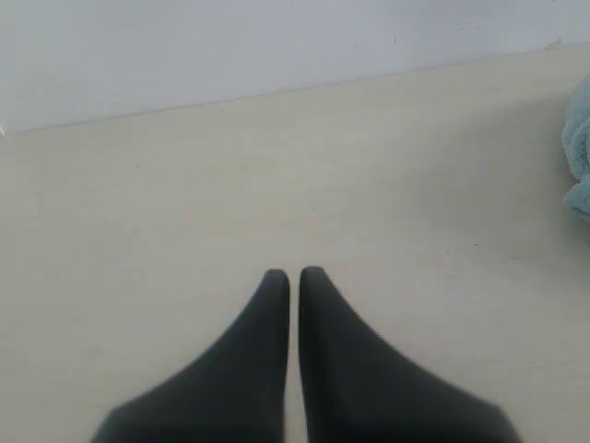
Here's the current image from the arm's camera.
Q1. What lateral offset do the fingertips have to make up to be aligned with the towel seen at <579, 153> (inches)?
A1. Right: 9.0 inches.

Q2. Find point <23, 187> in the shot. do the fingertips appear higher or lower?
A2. Lower.

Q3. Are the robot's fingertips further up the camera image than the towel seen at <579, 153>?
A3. No.

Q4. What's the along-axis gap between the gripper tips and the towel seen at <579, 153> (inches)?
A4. Roughly 10.1 inches.

